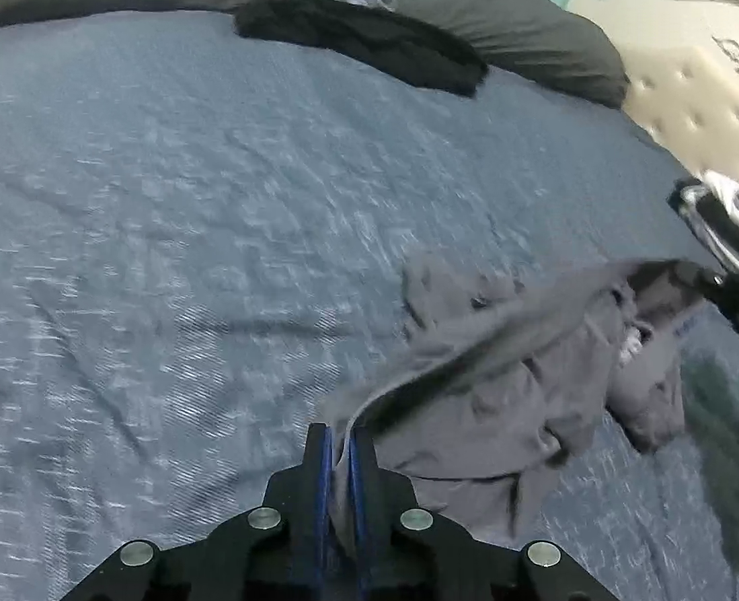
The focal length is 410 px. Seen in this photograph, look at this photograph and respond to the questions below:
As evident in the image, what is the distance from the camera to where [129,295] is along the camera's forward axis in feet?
0.569

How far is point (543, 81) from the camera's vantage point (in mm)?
864

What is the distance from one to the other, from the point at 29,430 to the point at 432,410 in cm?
16.7

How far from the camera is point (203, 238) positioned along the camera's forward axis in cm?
21.2

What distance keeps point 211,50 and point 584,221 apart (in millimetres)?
488

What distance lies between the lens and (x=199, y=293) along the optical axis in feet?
0.615

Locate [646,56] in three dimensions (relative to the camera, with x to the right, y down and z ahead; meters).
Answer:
(0.796, -0.702, 0.834)

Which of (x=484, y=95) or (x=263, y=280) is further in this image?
(x=484, y=95)

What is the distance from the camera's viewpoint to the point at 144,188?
0.225m

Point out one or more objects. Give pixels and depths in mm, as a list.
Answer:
- black garment (363, 40): 552 mm
- grey garment (497, 379): 183 mm
- blue bedspread (101, 238): 188 mm

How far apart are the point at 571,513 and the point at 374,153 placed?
30.0cm

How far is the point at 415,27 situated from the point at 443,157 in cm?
39.3

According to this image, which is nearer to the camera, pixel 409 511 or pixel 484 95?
pixel 409 511

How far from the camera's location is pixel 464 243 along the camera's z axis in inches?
11.33

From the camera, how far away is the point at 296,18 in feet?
1.707

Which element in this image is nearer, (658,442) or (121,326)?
(121,326)

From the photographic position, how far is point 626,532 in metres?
0.174

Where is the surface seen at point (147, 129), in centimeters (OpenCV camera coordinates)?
(-16.9, -13.6, 27.1)
